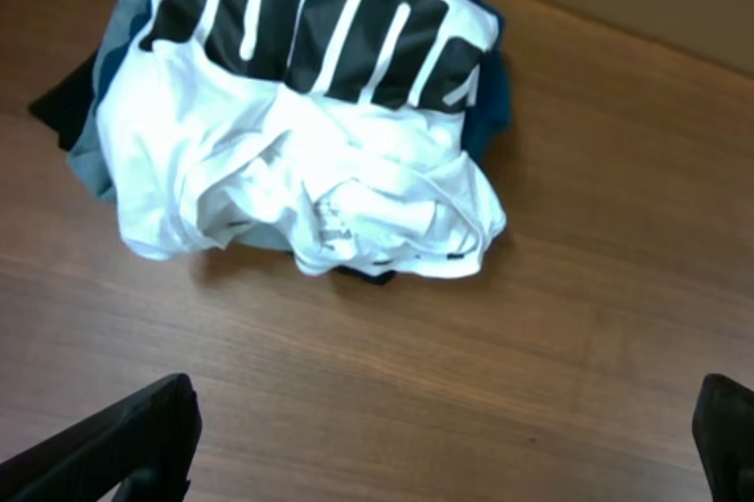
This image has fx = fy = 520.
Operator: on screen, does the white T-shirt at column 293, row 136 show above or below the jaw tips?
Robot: above
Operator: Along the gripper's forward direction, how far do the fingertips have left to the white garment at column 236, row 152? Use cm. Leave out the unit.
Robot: 19.8
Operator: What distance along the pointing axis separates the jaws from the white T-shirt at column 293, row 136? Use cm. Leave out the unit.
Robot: 21.9
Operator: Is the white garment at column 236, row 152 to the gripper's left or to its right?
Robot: left
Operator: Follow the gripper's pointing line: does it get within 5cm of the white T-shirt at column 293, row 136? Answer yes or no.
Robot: no
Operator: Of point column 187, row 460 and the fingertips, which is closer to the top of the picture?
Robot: the fingertips
